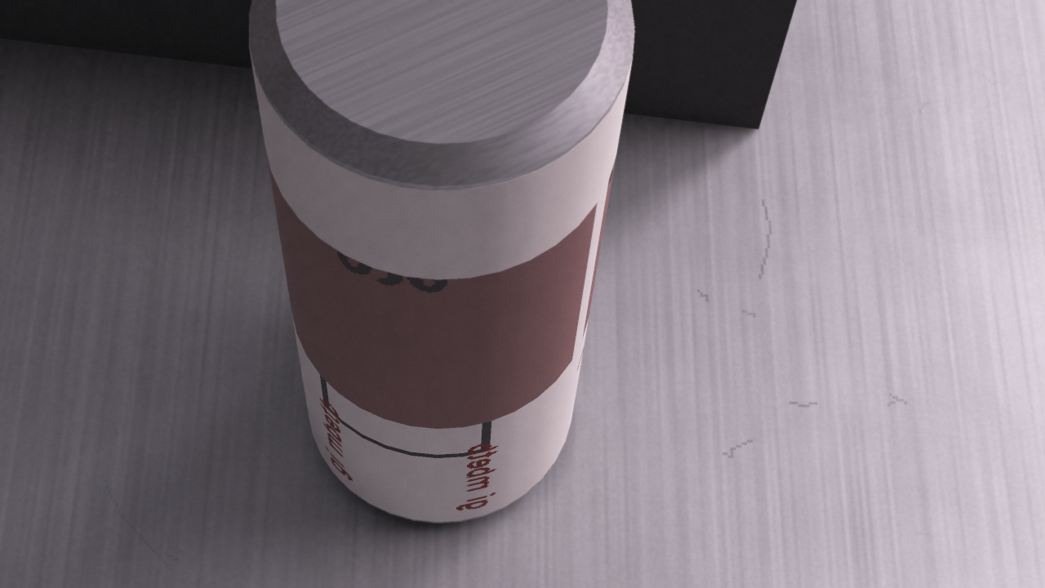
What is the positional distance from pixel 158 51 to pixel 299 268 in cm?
13.6

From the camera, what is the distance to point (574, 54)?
23.4 cm

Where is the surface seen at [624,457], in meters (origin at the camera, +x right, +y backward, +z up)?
(0.021, -0.352, -0.033)

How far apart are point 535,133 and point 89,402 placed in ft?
0.519

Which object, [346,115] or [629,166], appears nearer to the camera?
[346,115]

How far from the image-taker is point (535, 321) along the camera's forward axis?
274mm

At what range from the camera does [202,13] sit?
1.234 ft

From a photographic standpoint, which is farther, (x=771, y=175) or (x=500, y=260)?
(x=771, y=175)

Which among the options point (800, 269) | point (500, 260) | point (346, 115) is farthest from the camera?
point (800, 269)

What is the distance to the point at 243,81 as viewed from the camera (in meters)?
0.391

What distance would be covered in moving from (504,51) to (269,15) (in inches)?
1.27

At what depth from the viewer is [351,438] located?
316 millimetres

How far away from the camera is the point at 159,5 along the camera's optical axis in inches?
14.77

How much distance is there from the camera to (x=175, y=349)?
1.179ft

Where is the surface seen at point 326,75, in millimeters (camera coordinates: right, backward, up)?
(-26, -231, 29)

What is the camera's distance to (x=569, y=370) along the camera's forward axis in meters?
0.309

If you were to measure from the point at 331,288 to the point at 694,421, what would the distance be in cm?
11.5

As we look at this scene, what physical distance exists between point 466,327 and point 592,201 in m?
0.028

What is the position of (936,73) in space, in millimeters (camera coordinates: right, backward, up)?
(94, -400, 50)

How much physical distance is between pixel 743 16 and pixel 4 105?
16.2cm

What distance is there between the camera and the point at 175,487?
1.133 ft

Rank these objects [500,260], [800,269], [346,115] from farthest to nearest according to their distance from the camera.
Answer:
[800,269] → [500,260] → [346,115]

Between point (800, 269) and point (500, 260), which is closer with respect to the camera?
point (500, 260)
